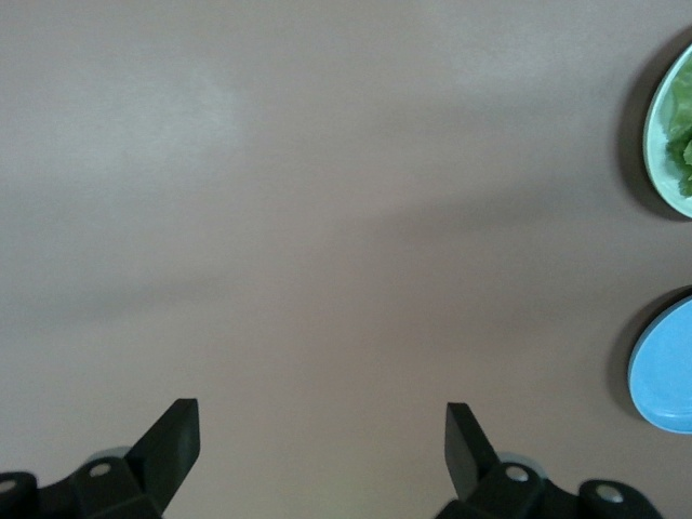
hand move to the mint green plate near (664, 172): Right by 0.323 m; up by 0.131 m; forward by 0.262 m
